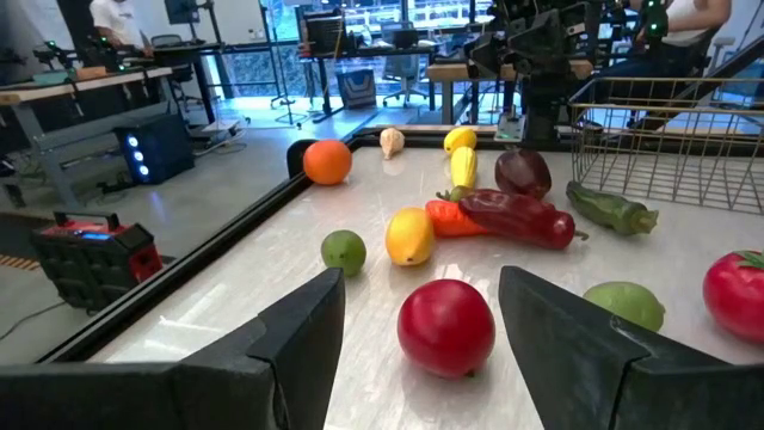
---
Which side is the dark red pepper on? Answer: right
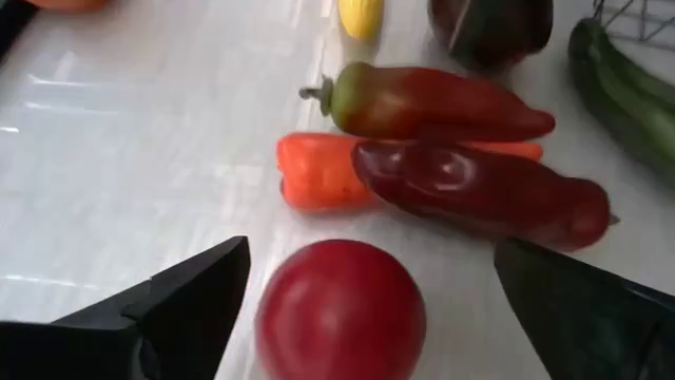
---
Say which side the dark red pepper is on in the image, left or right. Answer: right
